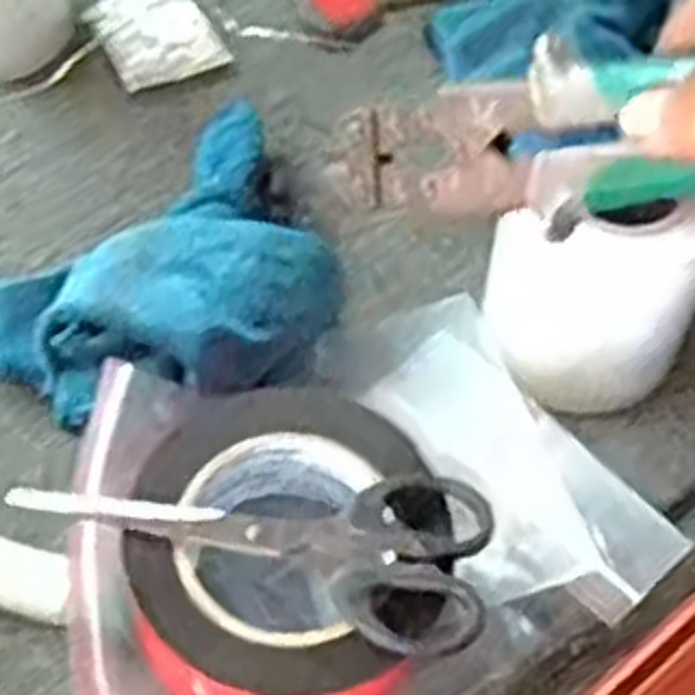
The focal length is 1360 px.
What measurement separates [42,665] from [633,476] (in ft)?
0.833

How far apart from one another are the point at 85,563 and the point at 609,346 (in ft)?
0.747

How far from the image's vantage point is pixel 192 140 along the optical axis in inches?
26.50

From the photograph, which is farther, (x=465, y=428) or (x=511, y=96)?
(x=465, y=428)

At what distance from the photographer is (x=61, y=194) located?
655mm

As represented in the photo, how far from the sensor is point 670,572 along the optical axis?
1.760 ft

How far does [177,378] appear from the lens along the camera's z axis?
1.773ft

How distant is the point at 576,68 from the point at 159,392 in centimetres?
21.1

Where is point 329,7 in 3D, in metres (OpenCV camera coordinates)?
(-0.009, -0.150, 0.614)

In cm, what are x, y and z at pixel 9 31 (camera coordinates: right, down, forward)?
(-16.7, -15.6, 67.9)

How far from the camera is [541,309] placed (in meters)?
0.585

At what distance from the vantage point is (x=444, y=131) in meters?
0.462

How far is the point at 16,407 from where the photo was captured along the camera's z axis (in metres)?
0.590

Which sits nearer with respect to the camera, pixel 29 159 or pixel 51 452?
pixel 51 452

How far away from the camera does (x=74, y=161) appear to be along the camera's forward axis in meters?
0.668

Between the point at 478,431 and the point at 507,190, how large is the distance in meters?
0.150

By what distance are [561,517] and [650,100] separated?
0.209m

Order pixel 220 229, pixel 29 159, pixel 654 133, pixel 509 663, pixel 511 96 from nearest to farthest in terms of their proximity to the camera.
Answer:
pixel 654 133
pixel 511 96
pixel 509 663
pixel 220 229
pixel 29 159

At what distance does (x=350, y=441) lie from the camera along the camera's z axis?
20.39 inches

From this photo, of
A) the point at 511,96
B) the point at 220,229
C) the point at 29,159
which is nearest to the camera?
the point at 511,96

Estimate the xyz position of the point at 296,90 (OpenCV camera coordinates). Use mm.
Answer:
(-26, -129, 693)

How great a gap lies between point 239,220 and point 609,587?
219 mm
